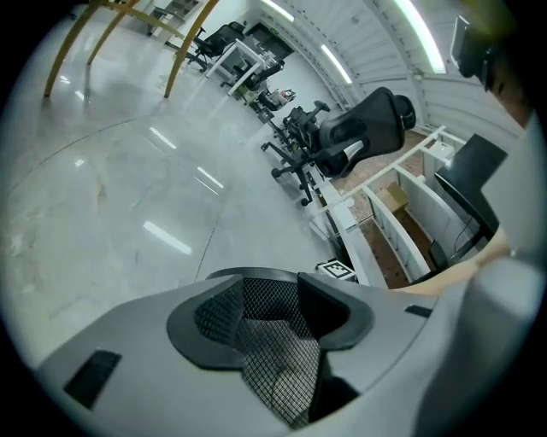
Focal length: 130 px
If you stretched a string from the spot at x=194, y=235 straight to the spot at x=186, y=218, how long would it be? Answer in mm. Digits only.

43

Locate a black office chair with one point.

x=367, y=119

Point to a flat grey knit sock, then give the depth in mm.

not in this picture

